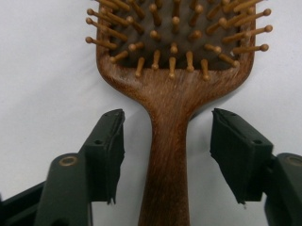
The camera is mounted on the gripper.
Operator: I want to know how far the hairbrush at (172, 94) is from the camera.
Robot: Around 9.1 cm.
Operator: what depth is the point at (22, 68) at
Robot: Around 12.5 cm.
Operator: Please tell me whether the point at (147, 207) or the point at (63, 158) is farther from the camera.
Robot: The point at (147, 207).
Operator: What's the z-distance of the point at (58, 120) from the camera?
Robot: Around 12.0 cm.
Operator: What's the depth of the point at (231, 122) in this frame?
Robot: Around 7.9 cm.
Operator: the depth at the point at (138, 27)?
Robot: Around 8.7 cm.
Operator: How far off is the point at (158, 120) from whoever took this picture?
Robot: Around 9.0 cm.
